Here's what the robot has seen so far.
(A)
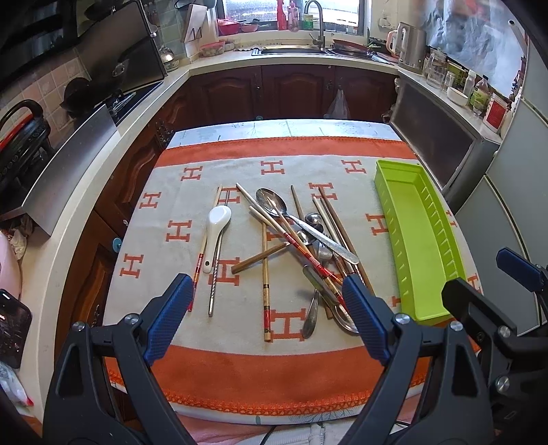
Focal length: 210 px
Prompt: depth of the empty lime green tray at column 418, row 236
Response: about 30.4 cm

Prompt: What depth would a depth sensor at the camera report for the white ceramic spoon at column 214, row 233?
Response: about 31.9 cm

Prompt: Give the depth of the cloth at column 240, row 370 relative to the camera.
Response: about 21.0 cm

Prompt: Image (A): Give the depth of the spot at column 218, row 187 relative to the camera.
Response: about 39.7 cm

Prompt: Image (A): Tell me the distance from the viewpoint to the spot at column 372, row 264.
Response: about 28.6 cm

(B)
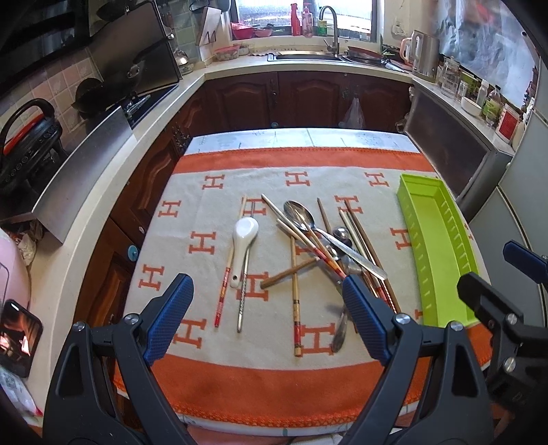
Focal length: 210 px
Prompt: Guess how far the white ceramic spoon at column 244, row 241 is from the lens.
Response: about 31.8 cm

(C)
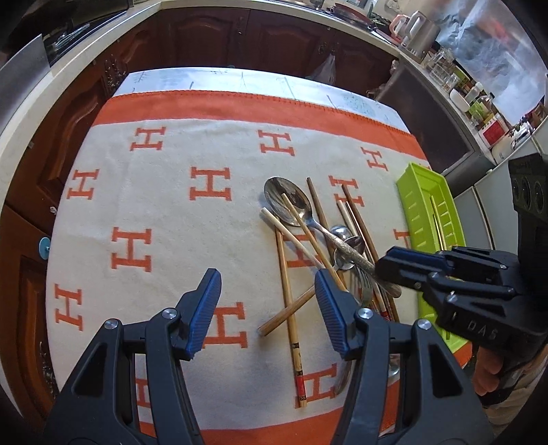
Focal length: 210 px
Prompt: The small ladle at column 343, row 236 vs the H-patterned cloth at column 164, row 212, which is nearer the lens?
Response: the H-patterned cloth

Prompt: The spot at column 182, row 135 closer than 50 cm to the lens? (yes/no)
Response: yes

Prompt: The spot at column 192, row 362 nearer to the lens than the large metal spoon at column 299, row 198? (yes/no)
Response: yes

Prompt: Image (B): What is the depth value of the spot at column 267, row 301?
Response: about 27.4 cm

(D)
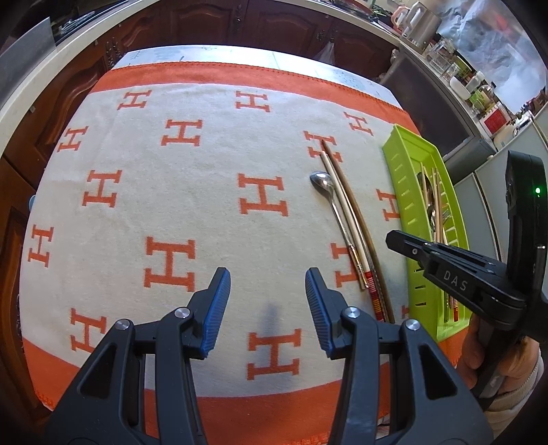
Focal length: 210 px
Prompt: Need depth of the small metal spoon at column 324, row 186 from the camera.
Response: about 22.5 cm

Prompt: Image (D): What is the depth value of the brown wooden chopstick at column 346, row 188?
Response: about 23.3 cm

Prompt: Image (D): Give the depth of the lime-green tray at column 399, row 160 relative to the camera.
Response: about 24.8 cm

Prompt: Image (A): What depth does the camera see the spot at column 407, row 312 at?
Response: about 21.4 cm

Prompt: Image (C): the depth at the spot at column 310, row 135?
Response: about 29.9 cm

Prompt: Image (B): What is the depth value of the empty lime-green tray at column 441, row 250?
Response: about 28.5 cm

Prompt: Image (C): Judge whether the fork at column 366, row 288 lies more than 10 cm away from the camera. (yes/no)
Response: yes

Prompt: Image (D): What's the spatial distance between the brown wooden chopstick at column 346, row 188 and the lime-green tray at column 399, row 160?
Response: about 10.5 cm

